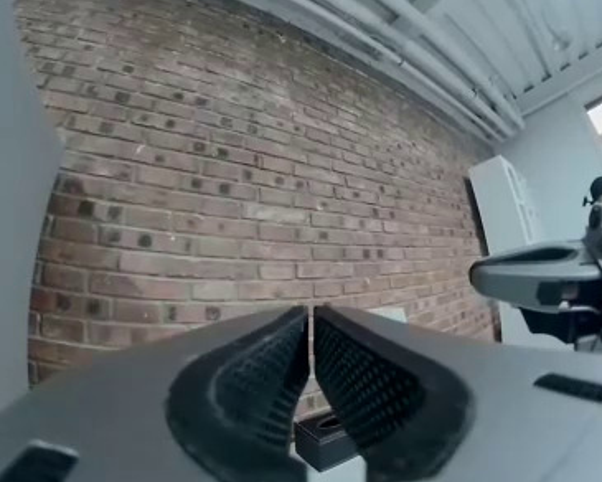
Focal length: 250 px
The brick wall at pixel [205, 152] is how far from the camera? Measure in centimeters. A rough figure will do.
70 cm
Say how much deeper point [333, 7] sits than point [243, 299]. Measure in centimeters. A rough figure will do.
23 cm
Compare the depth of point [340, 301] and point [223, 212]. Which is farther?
point [340, 301]
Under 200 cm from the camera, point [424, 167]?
yep
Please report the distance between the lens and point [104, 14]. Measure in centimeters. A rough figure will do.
55 cm
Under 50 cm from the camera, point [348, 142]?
nope
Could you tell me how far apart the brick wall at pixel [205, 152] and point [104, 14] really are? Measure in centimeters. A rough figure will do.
73 cm
